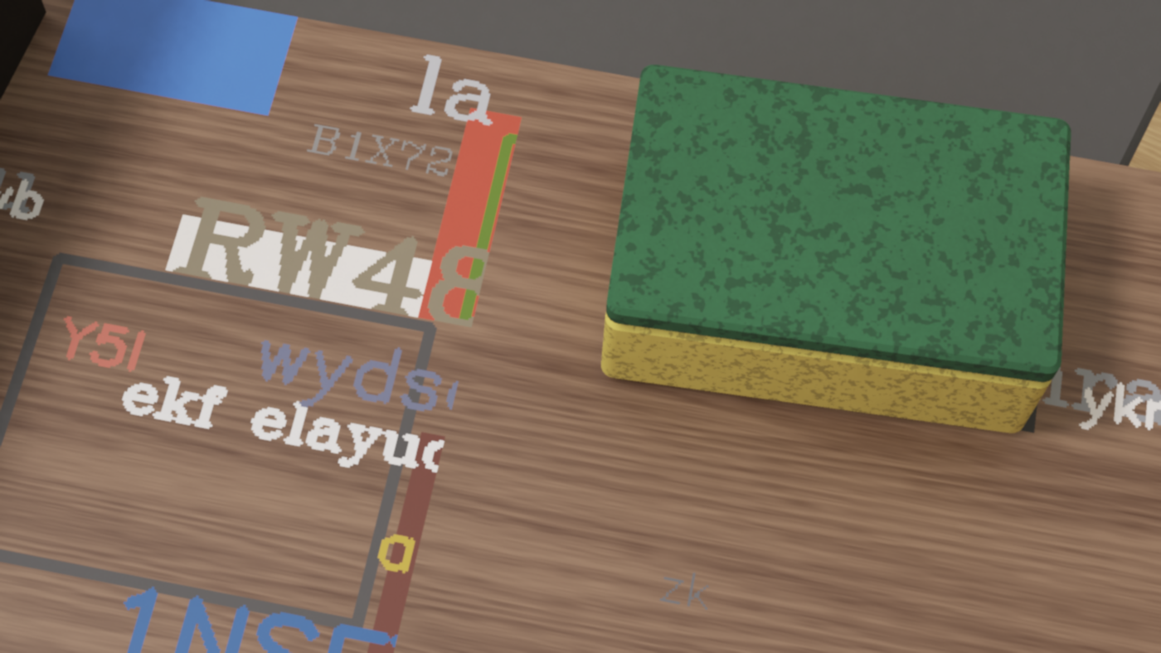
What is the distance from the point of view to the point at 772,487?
0.391 metres

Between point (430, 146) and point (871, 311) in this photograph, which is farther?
point (430, 146)

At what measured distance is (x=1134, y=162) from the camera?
4.452ft

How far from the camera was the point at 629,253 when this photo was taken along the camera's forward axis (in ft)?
1.231

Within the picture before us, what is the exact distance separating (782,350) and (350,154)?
105 mm

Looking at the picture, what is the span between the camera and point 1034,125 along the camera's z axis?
1.277 ft

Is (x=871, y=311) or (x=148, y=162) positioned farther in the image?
(x=148, y=162)

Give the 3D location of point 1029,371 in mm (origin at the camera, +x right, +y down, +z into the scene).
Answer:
(83, 8, 368)

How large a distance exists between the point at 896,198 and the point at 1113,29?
0.090m

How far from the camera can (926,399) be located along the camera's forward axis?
386 mm

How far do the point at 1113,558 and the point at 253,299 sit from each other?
0.585ft

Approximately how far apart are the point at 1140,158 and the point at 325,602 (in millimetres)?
1082

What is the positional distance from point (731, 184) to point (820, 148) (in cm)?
1.9

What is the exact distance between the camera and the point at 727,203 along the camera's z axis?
380 millimetres

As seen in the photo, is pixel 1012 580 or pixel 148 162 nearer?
pixel 1012 580

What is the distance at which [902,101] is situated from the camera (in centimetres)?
39.1

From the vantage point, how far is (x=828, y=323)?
37.0 cm

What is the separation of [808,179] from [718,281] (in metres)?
0.028

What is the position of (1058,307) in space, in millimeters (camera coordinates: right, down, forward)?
(89, -3, 373)

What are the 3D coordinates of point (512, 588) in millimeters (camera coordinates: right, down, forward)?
(-13, 50, 381)

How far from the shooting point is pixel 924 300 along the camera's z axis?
373 millimetres
